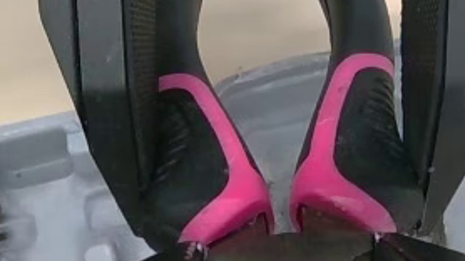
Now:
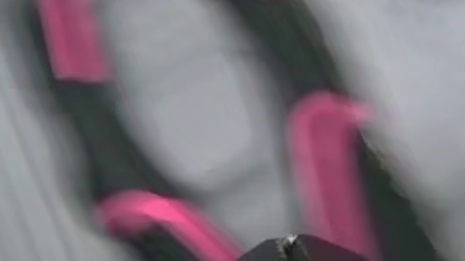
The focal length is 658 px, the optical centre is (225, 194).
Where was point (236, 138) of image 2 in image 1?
hidden
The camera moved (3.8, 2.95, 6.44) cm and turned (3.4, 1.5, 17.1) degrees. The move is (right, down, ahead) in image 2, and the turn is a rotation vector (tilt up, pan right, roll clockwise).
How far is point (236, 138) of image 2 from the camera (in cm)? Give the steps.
Same point in image 1: hidden, so can't triangulate
Estimated depth ≈ 13.6 cm
